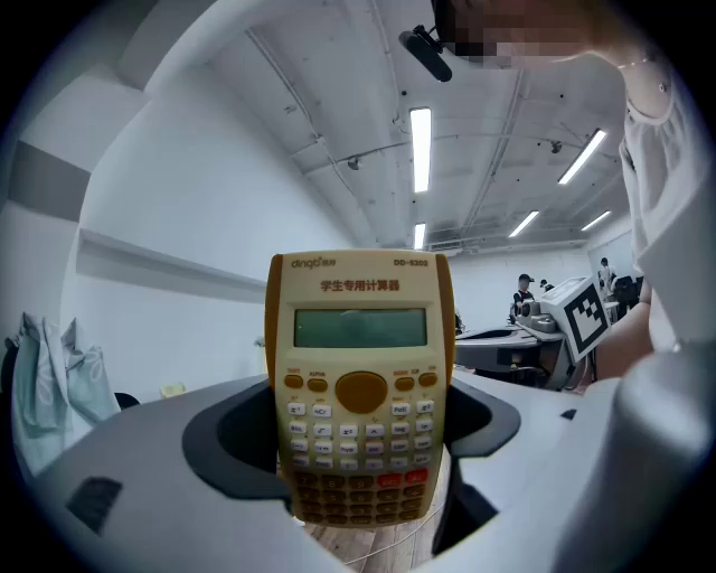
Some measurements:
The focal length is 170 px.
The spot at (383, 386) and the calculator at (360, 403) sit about 1.4 cm from each other.
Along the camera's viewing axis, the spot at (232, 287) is 111.4 cm out.
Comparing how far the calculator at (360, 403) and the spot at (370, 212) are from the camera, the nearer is the calculator at (360, 403).
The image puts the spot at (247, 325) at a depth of 120.6 cm.
